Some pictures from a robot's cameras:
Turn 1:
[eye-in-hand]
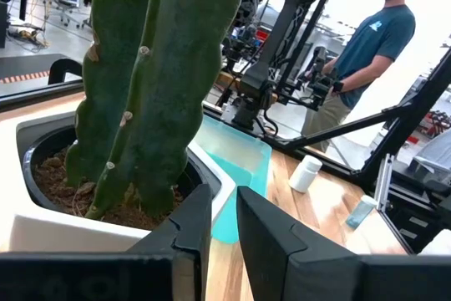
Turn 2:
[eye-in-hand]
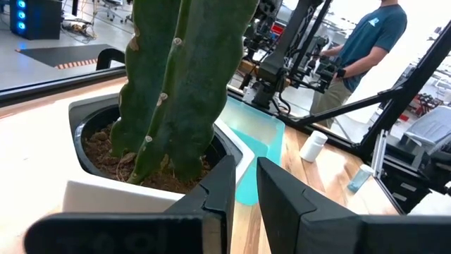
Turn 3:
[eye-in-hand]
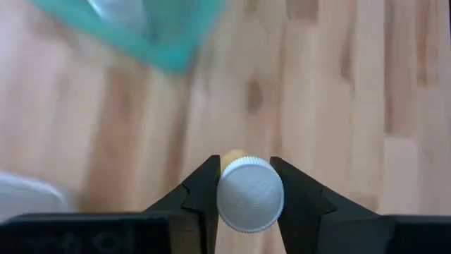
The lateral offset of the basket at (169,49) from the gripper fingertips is 7.8 cm left.
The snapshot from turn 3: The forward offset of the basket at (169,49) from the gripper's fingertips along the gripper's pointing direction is 18.2 cm.
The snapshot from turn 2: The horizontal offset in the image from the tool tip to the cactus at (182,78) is 3.6 cm left.
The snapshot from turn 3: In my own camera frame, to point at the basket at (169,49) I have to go up.
